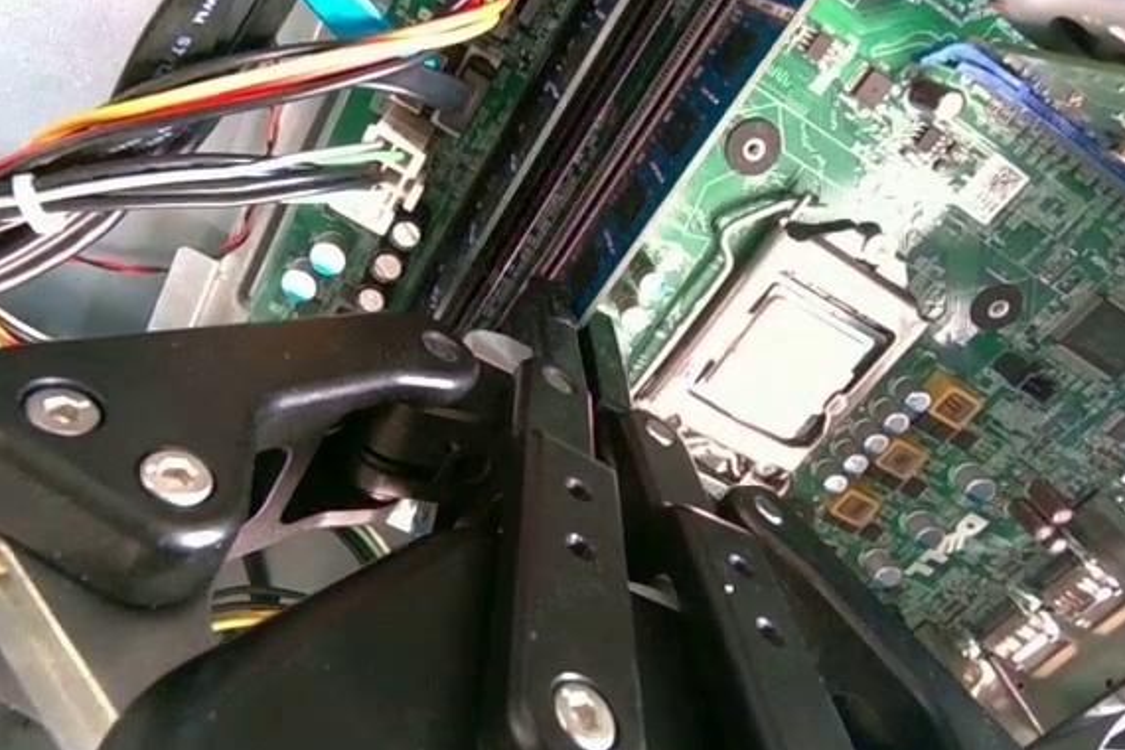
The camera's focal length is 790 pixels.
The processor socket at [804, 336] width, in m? 0.054 m.
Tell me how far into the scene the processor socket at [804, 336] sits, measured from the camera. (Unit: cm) 18.4 cm.
